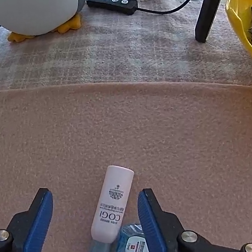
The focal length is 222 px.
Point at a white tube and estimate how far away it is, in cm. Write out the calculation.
Position in the image: (112, 207)
Edges: (95, 212), (122, 219)
Apparent size = √((122 - 95)² + (219 - 212)²) = 28 px
Actual size ≈ 1.9 cm
Depth = focal length · actual size / apparent size = 222 · 1.9 / 28 = 15.1 cm
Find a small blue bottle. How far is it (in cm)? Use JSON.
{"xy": [135, 249], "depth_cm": 12.9}
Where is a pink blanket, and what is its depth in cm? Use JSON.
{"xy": [165, 139], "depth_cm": 17.1}
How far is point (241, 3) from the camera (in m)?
0.16
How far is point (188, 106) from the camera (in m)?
0.18
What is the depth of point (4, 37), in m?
0.28
